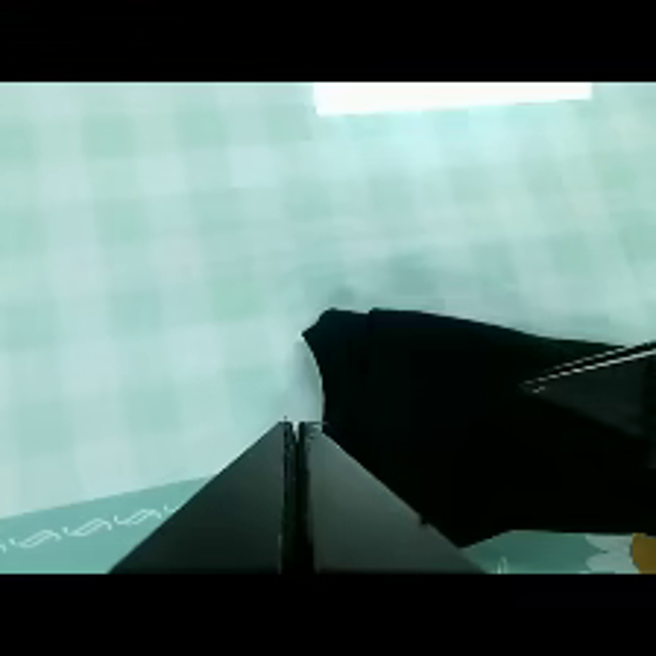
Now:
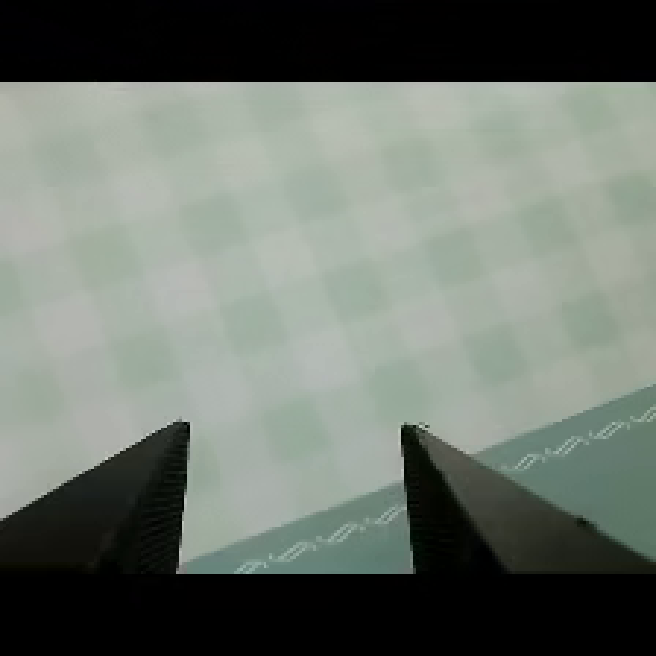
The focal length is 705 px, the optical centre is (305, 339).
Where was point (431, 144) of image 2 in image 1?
[407, 177]
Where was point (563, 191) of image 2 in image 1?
[510, 233]
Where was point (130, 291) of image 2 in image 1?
[137, 247]
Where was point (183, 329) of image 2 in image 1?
[176, 285]
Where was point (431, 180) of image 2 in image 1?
[403, 204]
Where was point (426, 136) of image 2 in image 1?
[403, 170]
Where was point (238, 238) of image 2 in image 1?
[235, 221]
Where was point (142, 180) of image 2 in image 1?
[162, 161]
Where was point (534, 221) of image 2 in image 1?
[483, 252]
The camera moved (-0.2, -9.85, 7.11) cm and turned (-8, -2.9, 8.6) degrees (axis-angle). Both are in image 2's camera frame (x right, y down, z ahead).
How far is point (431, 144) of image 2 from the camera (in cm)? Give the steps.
In image 1: (407, 177)
Lens distortion: small
Corrected for the turn = (407, 177) rotated by (8, 2.9, -8.6) degrees = (415, 51)
Disparity in y = 51 - 144 = -93 px
Pixels from centre = 51 - 339 = -288 px
Depth = (focal length × move down - pixels from centre × move ahead) / disparity = (705 × (-9.85) - (-288) × 7.11) / (-93) = (-6944.25 - (-2047.68)) / (-93) = -4896.57 / (-93) = 52.7 cm
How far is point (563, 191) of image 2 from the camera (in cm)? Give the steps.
In image 1: (510, 233)
Lens distortion: small
Corrected for the turn = (510, 233) rotated by (8, 2.9, -8.6) degrees = (530, 93)
Disparity in y = 93 - 191 = -98 px
Pixels from centre = 93 - 339 = -246 px
Depth = (focal length × move down - pixels from centre × move ahead) / disparity = (705 × (-9.85) - (-246) × 7.11) / (-98) = (-6944.25 - (-1749.06)) / (-98) = -5195.19 / (-98) = 53.0 cm
